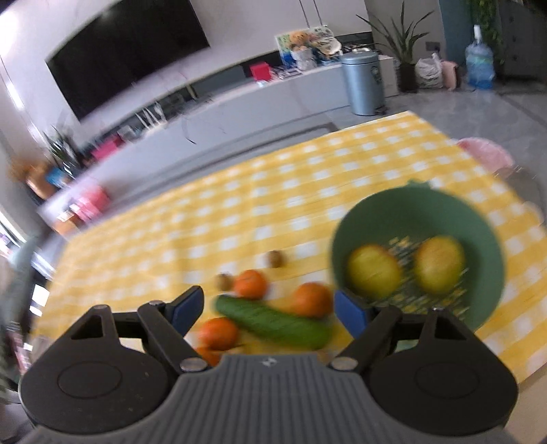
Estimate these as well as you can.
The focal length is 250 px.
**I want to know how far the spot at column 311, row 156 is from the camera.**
approx. 52.1 centimetres

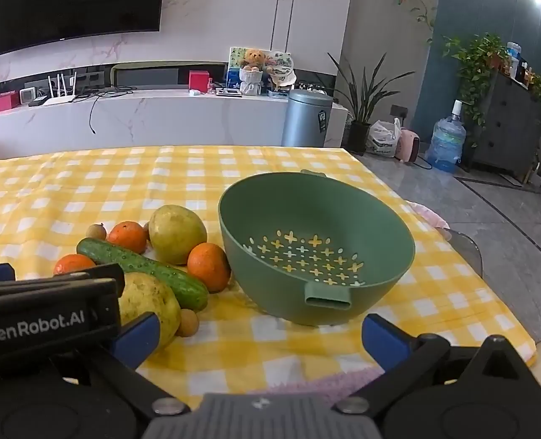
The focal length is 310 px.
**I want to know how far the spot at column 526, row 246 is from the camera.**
approx. 141.8 centimetres

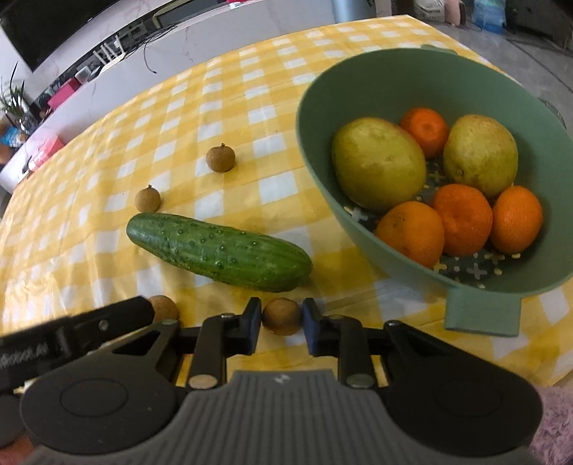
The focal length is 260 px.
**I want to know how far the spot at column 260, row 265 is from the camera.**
approx. 14.8 centimetres

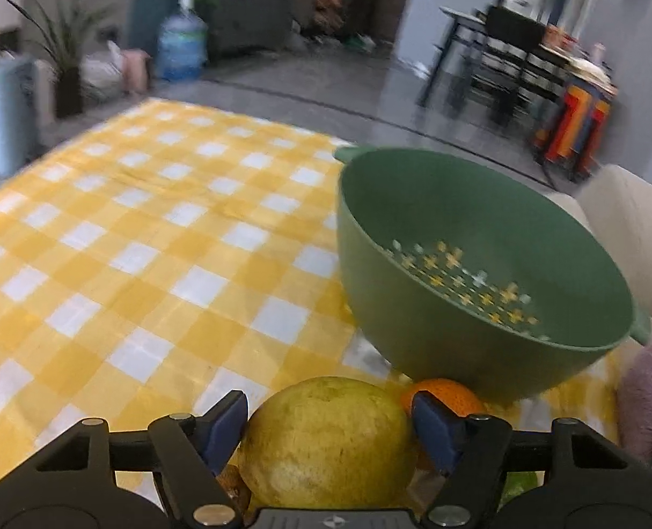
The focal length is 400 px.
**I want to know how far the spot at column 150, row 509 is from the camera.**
approx. 5.5 centimetres

